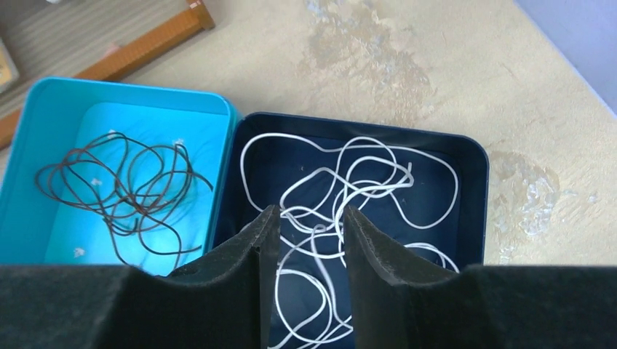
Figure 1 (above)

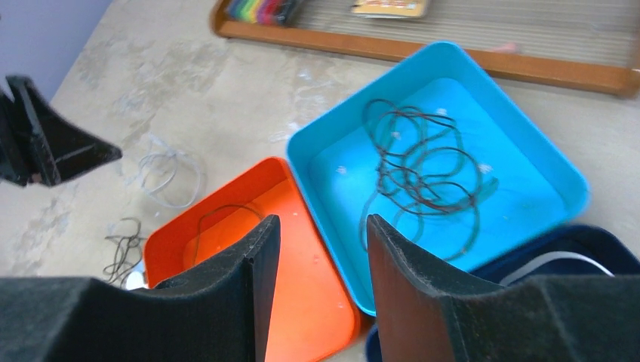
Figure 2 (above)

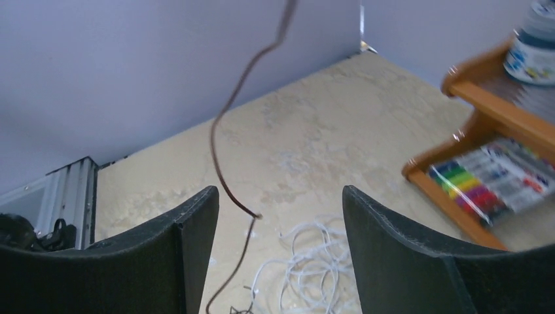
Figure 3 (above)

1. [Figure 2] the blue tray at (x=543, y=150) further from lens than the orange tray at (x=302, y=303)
nope
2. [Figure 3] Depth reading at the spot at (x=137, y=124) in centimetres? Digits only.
64.9
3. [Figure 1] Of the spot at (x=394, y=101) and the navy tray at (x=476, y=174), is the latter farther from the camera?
nope
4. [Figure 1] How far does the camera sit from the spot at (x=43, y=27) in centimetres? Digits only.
33.7
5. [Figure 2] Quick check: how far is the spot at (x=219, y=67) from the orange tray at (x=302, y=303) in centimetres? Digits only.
35.3
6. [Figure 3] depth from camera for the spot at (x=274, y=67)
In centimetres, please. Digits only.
70.2
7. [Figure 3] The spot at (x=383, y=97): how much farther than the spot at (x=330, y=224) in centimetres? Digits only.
16.7
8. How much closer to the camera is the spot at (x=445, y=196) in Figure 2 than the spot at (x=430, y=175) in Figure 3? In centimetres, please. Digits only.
10.0
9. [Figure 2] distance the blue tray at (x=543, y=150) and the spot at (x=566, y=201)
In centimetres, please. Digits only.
5.0
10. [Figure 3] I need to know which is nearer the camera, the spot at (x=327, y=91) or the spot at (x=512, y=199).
spot at (x=512, y=199)
